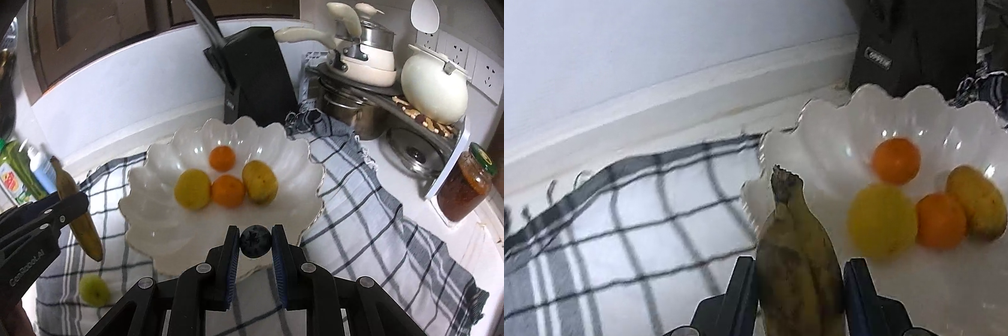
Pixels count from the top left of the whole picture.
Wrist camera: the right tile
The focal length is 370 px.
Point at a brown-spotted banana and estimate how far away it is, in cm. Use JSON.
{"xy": [802, 289], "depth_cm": 9.8}
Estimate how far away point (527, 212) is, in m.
0.33
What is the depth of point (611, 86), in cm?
36.5
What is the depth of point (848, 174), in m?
0.35
